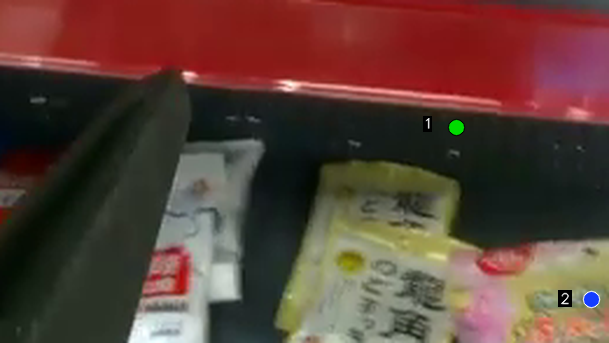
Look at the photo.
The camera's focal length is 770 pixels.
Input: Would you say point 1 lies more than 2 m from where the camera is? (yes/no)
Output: No
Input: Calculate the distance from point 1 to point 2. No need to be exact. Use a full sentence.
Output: distance from point 1 to point 2 is roughly 0.28 m
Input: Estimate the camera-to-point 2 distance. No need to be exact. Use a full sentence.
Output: Point 2 appears at a camera distance of 0.48 m.
